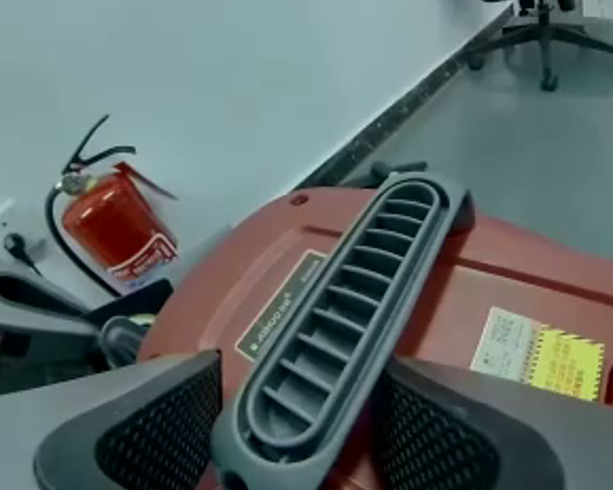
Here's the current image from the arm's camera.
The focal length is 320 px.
**Question:** For my depth test, please say which of the spot at pixel (249, 310) and the spot at pixel (586, 177) is the farther object.
**Answer:** the spot at pixel (586, 177)

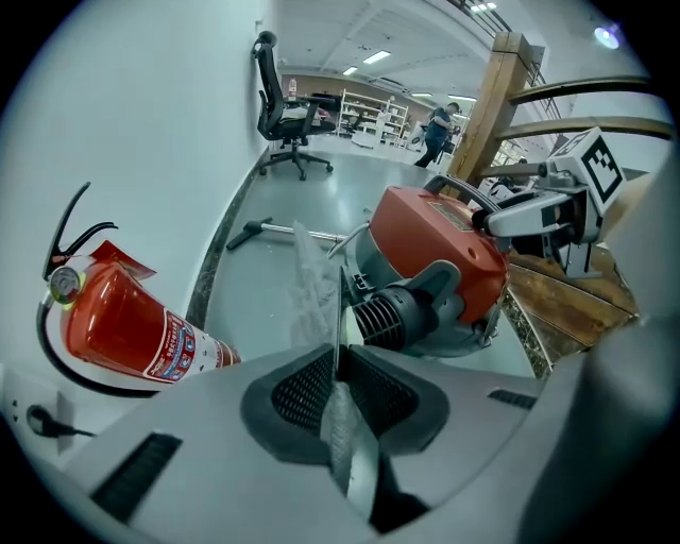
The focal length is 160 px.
**Question:** For my depth test, please say which of the spot at pixel (253, 252) and the spot at pixel (249, 343) is the farther object.
**Answer:** the spot at pixel (253, 252)

